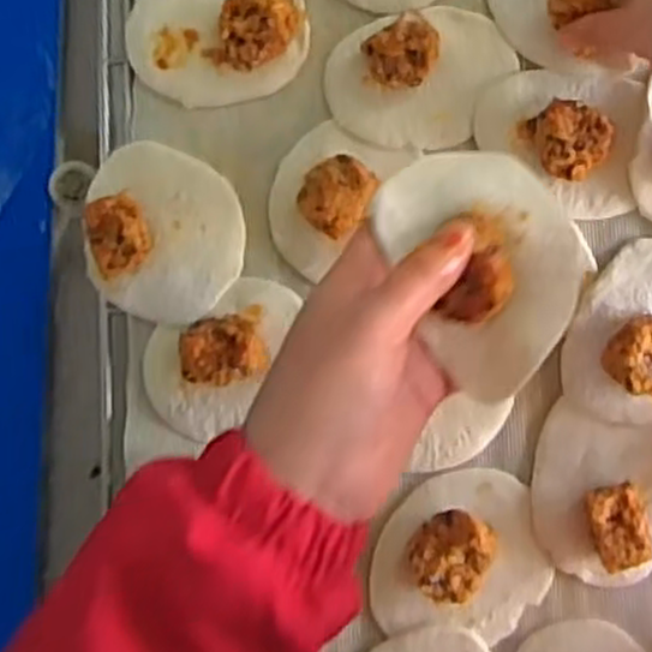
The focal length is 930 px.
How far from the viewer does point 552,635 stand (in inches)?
21.45

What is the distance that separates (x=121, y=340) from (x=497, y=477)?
0.232m

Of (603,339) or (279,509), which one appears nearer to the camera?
(279,509)

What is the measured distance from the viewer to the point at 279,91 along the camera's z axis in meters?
0.553

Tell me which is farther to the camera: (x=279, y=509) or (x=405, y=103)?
(x=405, y=103)

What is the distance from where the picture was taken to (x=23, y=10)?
24.35 inches

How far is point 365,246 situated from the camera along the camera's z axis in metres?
0.403

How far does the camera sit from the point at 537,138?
1.694 ft

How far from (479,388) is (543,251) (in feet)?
0.216

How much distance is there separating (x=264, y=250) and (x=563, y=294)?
0.729ft

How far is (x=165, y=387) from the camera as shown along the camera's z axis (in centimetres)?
56.7

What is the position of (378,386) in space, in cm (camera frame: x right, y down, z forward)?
(2.0, 2.1, 35.3)

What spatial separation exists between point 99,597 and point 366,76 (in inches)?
12.55

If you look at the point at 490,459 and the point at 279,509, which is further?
the point at 490,459

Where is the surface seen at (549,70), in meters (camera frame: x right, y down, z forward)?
(0.133, -0.152, 0.532)

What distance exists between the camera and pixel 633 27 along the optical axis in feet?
1.545

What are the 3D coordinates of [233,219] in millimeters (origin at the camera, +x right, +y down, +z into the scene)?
(-53, -64, 559)

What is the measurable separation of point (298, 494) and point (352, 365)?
47 millimetres

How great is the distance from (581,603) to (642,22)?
1.078ft

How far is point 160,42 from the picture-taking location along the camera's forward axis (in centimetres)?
55.8

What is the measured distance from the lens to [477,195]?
1.304 feet
